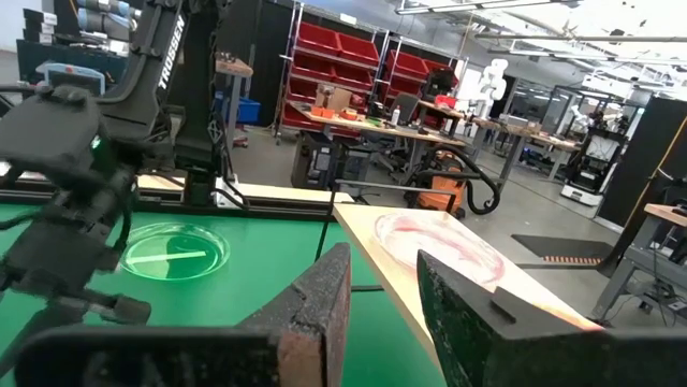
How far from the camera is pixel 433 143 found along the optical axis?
3.494 m

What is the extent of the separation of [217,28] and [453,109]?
137.74 inches

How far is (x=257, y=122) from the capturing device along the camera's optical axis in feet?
12.457

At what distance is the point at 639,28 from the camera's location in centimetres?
440.0

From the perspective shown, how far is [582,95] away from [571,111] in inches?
9.63

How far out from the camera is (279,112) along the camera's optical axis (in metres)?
3.696

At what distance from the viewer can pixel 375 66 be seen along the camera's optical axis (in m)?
3.777

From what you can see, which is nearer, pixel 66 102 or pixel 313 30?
pixel 66 102

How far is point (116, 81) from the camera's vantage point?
2.100m

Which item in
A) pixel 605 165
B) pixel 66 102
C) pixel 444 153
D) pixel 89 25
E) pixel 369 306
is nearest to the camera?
pixel 66 102

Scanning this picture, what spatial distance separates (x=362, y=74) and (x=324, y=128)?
1104 millimetres

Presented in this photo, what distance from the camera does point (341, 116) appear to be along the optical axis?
121.81 inches

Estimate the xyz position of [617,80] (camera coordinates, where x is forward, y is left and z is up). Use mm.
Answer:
(4781, -3797, 1596)

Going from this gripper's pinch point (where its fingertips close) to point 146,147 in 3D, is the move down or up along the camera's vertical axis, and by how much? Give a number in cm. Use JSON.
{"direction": "up", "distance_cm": 6.6}

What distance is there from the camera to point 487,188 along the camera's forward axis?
3.633m

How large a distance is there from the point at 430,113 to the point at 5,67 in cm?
402.3

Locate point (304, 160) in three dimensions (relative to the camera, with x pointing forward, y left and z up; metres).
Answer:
(2.968, 0.349, 0.290)

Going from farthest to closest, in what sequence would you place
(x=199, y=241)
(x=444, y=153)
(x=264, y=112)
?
(x=264, y=112) → (x=444, y=153) → (x=199, y=241)

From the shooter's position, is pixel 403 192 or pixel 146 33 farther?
pixel 403 192

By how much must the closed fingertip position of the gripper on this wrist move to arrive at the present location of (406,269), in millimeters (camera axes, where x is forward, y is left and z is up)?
(239, -51, -56)

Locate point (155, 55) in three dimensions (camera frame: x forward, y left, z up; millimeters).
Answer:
(381, 211, 154)

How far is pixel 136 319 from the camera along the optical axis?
31.5 cm

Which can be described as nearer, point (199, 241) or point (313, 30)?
point (199, 241)

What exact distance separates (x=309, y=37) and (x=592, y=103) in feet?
13.438

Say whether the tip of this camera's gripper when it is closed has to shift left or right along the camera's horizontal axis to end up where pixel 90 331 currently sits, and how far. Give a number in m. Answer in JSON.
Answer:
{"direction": "left", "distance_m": 0.037}

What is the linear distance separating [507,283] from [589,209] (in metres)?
5.361

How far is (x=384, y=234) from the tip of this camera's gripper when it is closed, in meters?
0.305
